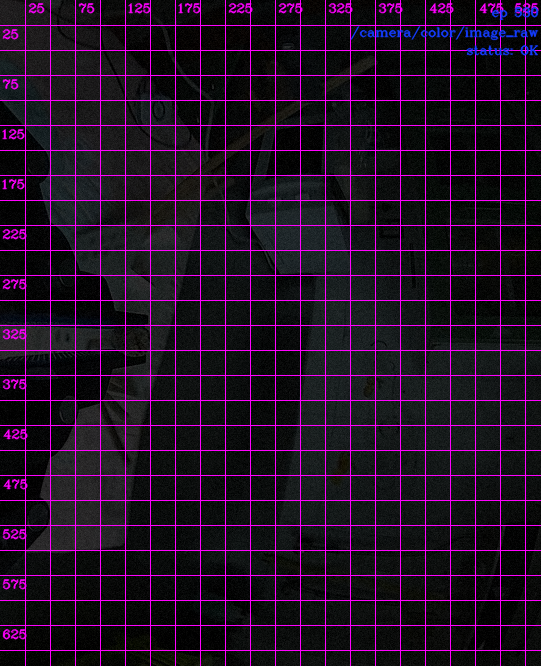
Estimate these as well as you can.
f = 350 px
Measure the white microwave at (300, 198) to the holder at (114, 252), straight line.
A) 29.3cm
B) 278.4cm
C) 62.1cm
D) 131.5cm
C)
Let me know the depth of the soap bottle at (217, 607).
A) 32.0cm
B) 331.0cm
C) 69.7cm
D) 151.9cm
C)
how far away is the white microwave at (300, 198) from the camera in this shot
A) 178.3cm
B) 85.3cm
B)
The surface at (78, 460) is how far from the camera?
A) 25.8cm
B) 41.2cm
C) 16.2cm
B)
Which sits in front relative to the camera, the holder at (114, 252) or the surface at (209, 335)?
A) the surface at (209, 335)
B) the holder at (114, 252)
B)
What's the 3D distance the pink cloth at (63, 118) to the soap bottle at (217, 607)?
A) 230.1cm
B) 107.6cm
B)
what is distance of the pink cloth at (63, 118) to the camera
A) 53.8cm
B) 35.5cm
B)
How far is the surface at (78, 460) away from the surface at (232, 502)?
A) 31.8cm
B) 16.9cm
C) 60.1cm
C)
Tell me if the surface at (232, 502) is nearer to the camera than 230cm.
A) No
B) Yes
B)
